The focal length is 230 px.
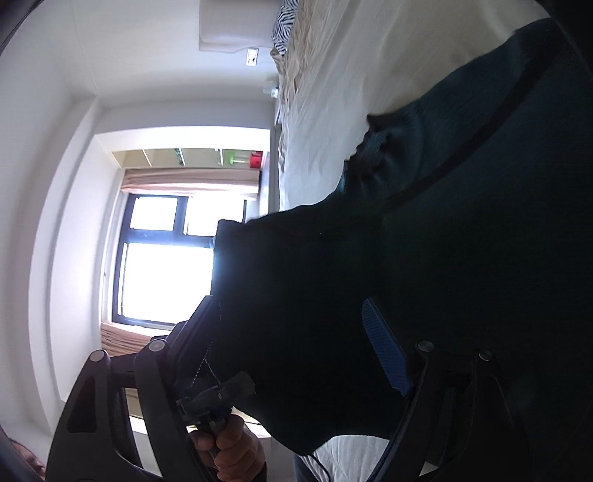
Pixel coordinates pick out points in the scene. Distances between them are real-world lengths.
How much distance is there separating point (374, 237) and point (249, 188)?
103.30 inches

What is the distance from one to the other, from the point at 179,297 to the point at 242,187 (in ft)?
5.24

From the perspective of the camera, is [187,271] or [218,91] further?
[187,271]

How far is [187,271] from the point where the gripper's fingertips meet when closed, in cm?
288.1

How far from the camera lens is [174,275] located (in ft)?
8.61

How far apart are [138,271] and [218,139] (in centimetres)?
198.3

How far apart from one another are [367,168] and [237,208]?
2816 millimetres

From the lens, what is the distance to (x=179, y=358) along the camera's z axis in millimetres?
66

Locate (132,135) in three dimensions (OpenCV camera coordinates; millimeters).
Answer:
(-1816, -1195, 1920)

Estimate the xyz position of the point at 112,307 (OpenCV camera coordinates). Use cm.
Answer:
(-249.1, 91.5, 232.2)

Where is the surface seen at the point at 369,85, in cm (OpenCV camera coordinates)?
(9.5, -19.2, 22.4)

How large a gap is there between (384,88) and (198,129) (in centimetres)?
234.3

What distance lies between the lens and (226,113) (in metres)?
2.07

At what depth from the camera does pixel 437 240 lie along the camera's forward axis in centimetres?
13.4

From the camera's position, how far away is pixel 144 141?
2056mm

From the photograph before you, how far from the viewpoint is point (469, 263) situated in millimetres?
107

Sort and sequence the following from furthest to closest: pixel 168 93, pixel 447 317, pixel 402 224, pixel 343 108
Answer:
1. pixel 168 93
2. pixel 343 108
3. pixel 402 224
4. pixel 447 317

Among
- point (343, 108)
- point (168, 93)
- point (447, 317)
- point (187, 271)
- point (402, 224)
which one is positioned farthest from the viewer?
point (187, 271)

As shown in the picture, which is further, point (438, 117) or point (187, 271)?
point (187, 271)

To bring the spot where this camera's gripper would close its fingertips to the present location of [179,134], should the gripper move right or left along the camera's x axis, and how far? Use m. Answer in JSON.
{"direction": "left", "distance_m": 1.217}

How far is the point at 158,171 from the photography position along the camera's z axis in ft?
8.25

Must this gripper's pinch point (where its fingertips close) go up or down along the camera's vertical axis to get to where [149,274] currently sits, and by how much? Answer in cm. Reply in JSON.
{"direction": "down", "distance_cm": 39.7}

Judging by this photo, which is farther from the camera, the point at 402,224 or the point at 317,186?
the point at 317,186

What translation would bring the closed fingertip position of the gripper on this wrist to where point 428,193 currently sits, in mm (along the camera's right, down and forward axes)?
(98, -71, 14)

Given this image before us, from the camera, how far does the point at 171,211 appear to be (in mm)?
2745

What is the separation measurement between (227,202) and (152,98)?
1697 millimetres

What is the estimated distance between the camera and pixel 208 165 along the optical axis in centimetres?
268.9
